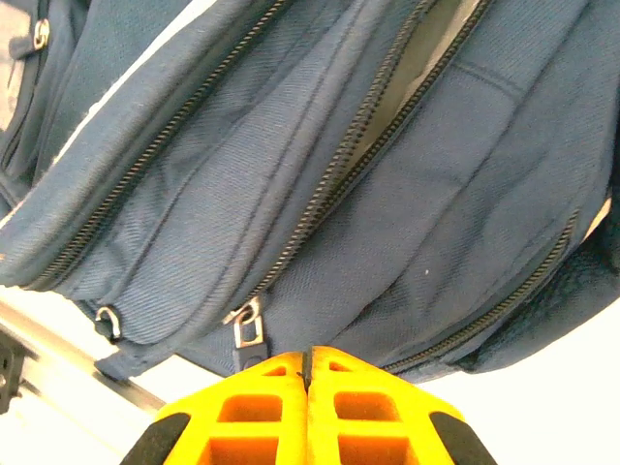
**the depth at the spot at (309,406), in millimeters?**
The depth is 65 millimeters.

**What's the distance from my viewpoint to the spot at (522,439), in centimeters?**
Estimated at 18.9 centimeters.

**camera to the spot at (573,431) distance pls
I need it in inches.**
7.1 inches, roughly.

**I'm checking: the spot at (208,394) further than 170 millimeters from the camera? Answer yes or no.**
No

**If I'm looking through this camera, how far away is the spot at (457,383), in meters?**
It's 0.201 meters away.

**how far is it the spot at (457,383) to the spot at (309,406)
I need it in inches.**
roughly 6.5 inches

